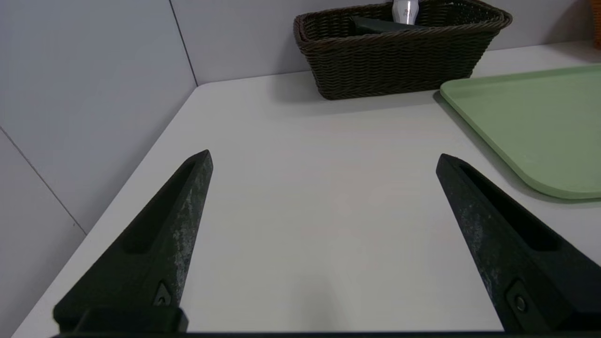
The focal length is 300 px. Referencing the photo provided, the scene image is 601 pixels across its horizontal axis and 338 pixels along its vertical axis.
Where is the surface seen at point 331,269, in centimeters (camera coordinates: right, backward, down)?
(2.5, -23.5, 7.6)

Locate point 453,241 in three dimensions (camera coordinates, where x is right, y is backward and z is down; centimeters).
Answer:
(12.3, -24.2, 5.7)

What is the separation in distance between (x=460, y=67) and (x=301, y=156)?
0.283 metres

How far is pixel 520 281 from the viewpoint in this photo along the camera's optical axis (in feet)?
0.249

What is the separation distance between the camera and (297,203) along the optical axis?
30.2 cm

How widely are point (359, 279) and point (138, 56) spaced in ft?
1.422

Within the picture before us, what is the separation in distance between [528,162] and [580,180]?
4.2 cm

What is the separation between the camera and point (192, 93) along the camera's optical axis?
600 mm

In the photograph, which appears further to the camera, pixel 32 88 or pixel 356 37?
pixel 356 37

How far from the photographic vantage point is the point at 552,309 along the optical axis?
0.216 feet

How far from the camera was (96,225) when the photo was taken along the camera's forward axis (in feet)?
1.022

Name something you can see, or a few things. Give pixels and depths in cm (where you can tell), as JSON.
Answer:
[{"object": "green tray", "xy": [531, 118], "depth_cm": 37.1}, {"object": "white bottle", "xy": [405, 10]}]

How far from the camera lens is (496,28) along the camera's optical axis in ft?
1.268

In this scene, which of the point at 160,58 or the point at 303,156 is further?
the point at 160,58

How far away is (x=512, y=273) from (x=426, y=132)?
32.6cm

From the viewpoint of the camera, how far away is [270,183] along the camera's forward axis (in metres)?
0.333

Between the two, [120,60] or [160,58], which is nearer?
[120,60]

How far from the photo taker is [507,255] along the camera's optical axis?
3.17 inches
